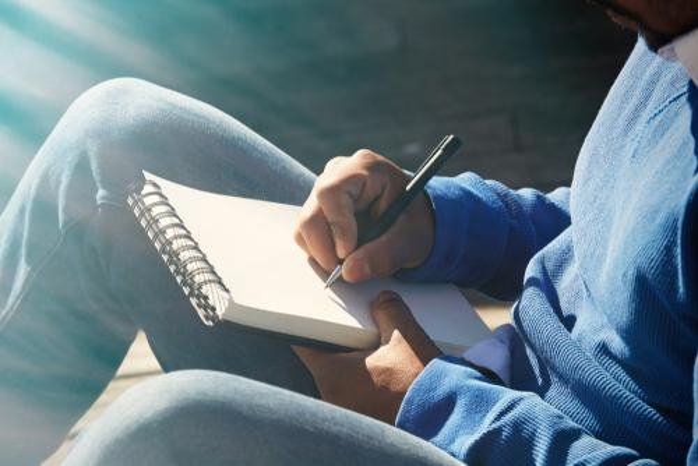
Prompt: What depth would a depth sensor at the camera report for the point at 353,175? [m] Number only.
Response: 1.42

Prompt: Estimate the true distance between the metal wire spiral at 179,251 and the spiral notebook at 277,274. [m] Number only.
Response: 0.08

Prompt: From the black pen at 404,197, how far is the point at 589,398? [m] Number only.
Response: 0.25

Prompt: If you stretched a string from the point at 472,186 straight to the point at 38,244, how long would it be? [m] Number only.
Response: 0.32

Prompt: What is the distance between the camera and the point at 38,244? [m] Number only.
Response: 1.44

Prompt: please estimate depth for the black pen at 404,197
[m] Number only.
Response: 1.43

